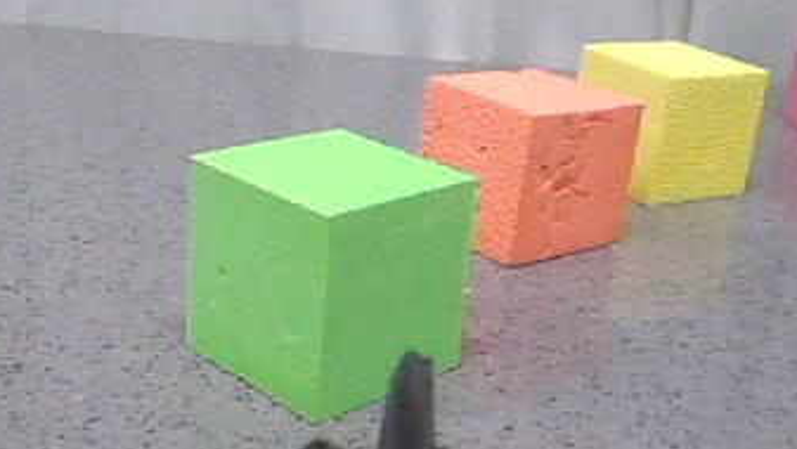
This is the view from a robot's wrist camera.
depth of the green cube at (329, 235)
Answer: Roughly 11.8 in from the viewpoint.
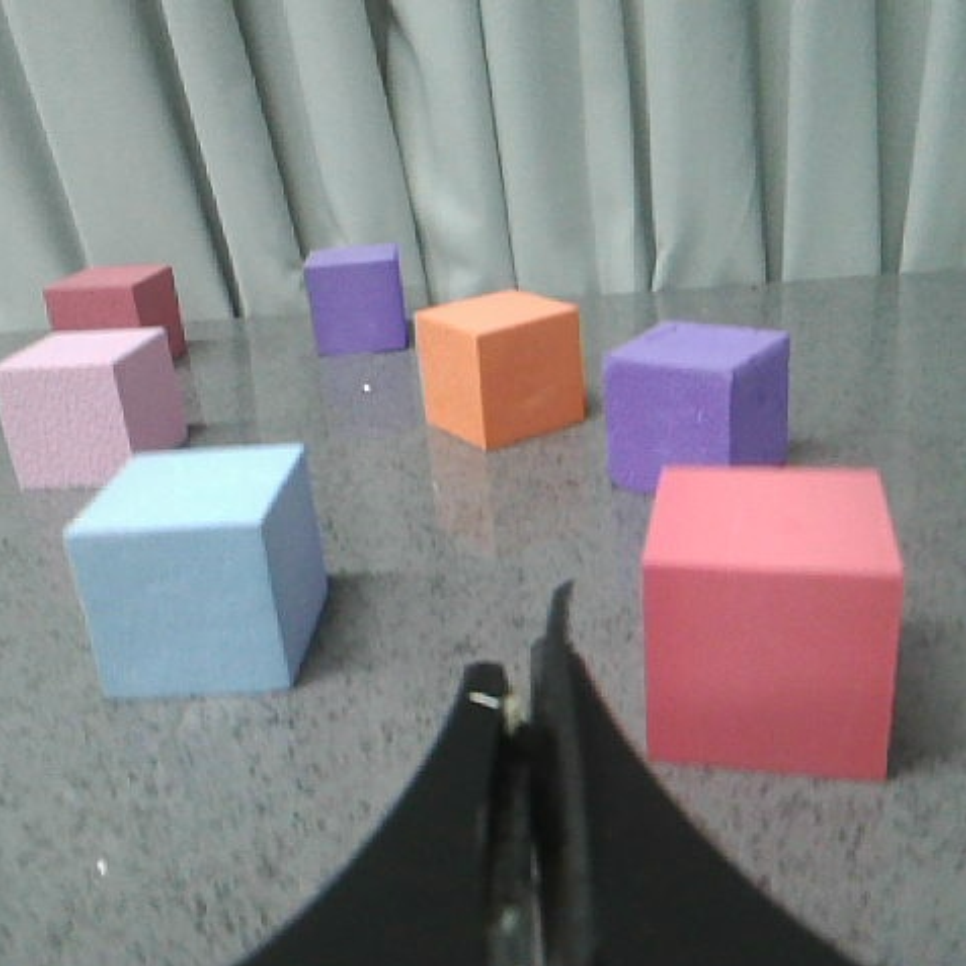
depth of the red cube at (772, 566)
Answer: Roughly 9.4 in from the viewpoint.
